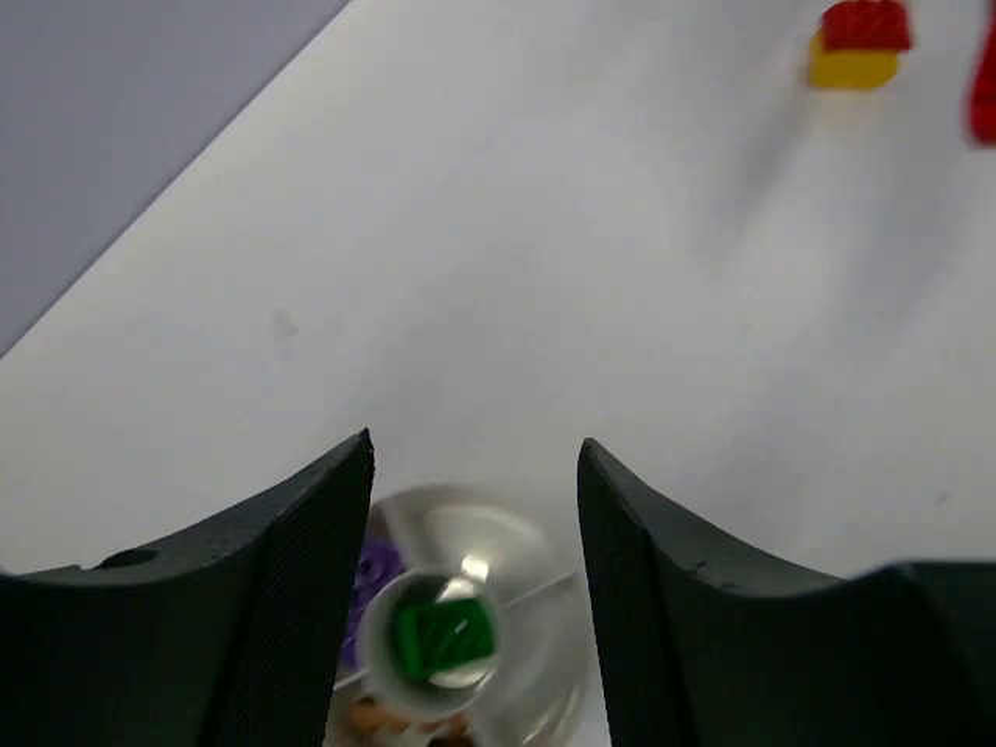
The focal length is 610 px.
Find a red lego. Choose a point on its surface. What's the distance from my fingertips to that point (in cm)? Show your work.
Where the fingertips would meet: pixel (471, 450), depth ≈ 14.9 cm
Red lego: pixel (856, 24), depth ≈ 44.2 cm
Ahead = object depth - fingertip depth = 44.2 - 14.9 = 29.3 cm
Right of the fingertips ≈ 27.1 cm
Down from the fingertips ≈ -27.7 cm
Total distance = sqrt(ahead^2 + right^2 + down^2) = sqrt(29.3^2 + 27.1^2 + (-27.7)^2) = 48.6 cm
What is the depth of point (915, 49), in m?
0.495
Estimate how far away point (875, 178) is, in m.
0.459
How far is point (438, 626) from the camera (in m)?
0.310
